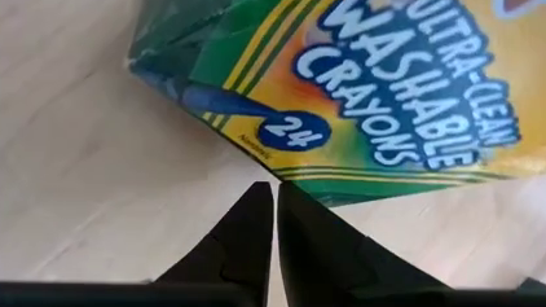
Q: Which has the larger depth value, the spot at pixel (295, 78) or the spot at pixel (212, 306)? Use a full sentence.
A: In this photo, of the spot at pixel (295, 78) and the spot at pixel (212, 306), the more distant one is the spot at pixel (295, 78).
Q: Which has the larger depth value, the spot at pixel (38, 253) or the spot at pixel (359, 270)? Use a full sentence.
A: In this photo, of the spot at pixel (38, 253) and the spot at pixel (359, 270), the more distant one is the spot at pixel (38, 253).
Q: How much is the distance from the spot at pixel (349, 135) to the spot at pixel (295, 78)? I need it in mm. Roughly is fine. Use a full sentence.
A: Measured in 3D, the distance from the spot at pixel (349, 135) to the spot at pixel (295, 78) is 19 mm.
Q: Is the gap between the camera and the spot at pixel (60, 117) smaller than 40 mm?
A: No.
